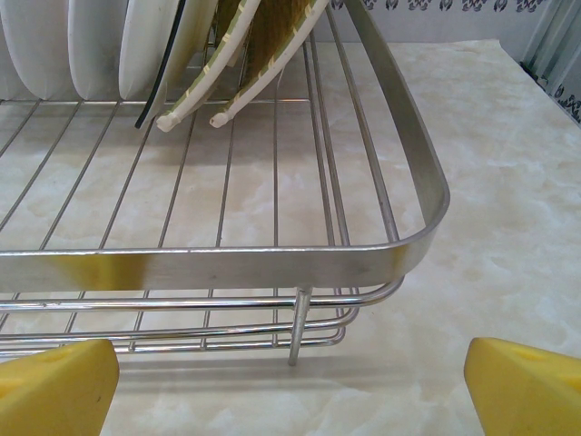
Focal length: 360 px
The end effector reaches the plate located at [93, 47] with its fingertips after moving 122 mm left, 74 mm up and 176 mm forward.
